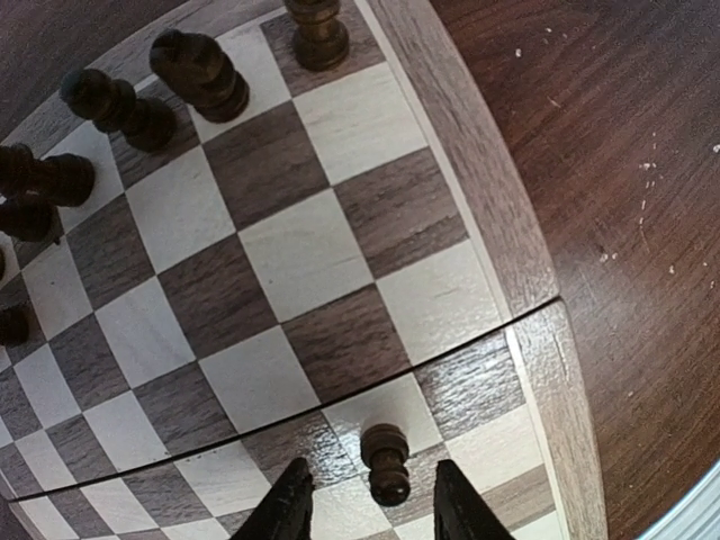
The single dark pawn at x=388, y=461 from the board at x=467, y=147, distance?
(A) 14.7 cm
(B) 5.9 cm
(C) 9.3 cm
(C)

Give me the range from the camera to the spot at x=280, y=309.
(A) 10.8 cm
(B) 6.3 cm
(A)

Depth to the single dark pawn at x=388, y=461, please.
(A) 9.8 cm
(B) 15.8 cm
(A)

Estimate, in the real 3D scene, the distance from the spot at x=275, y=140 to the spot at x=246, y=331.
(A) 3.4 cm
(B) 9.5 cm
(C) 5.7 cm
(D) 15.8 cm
(C)

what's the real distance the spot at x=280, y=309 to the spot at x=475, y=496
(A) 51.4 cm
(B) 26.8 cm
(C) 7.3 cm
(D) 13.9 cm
(C)

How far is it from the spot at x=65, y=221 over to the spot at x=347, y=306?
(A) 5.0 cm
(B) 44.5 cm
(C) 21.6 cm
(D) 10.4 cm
(D)

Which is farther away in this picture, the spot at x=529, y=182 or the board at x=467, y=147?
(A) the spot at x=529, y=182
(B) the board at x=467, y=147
(A)

